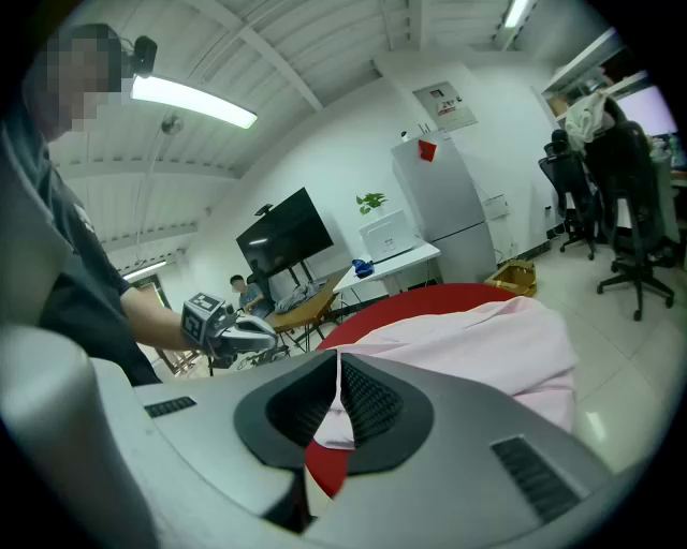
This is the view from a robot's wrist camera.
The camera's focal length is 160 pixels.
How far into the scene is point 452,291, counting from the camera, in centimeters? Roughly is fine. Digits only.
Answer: 46
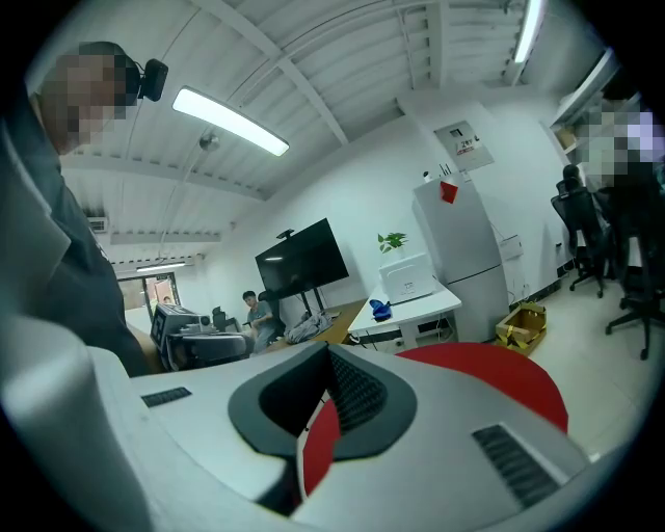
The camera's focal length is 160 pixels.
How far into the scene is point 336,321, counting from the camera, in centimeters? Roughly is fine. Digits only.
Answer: 116
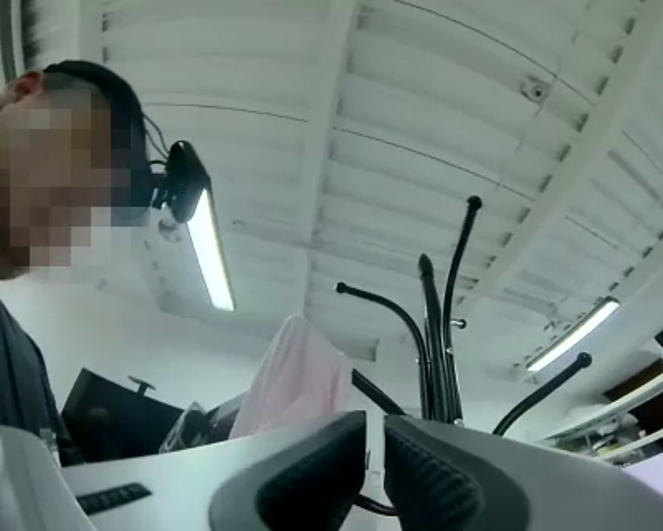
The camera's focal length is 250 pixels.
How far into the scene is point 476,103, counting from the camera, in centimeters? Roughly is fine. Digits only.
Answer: 108
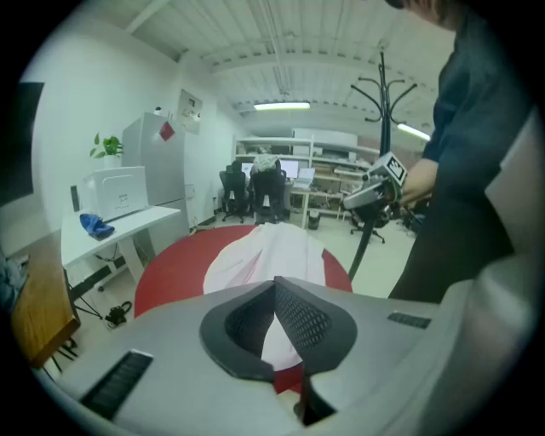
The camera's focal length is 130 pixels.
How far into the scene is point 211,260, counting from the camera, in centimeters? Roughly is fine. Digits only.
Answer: 37
